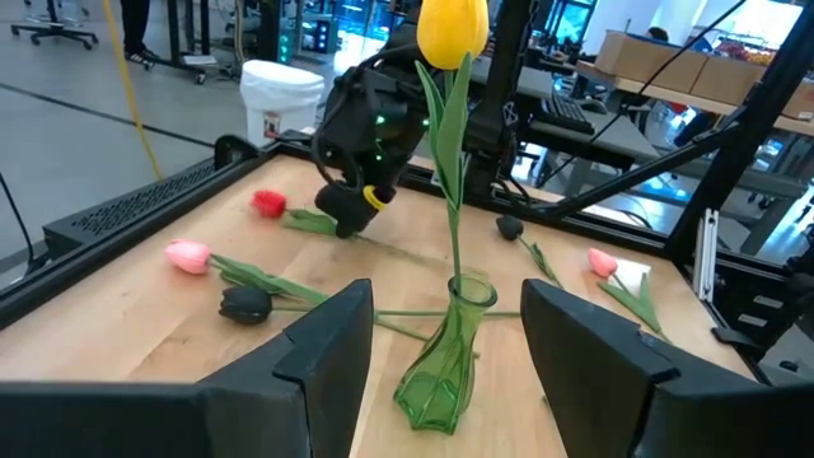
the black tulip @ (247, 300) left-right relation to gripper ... left
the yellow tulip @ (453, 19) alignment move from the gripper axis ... right: 0.9 cm; up: 8.2 cm
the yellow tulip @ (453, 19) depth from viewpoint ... 18.2 cm
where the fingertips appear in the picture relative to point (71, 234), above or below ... below
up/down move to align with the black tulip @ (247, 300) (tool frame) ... down: 13.3 cm
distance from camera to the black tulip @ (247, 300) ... 37.9 cm
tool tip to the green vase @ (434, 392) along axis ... 17.0 cm
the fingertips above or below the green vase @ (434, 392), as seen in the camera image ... above
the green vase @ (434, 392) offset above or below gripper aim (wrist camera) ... down: 17.8 cm
